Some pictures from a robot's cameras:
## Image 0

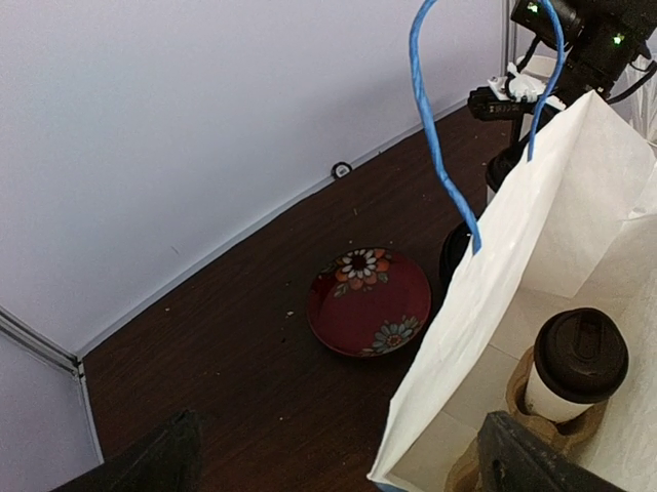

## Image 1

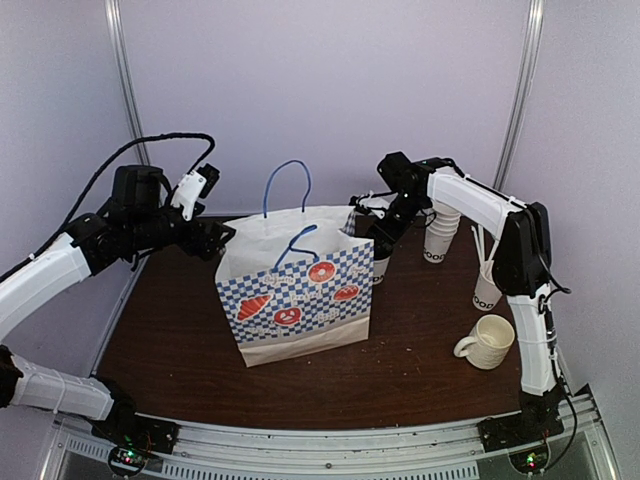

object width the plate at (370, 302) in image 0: 15.4 centimetres
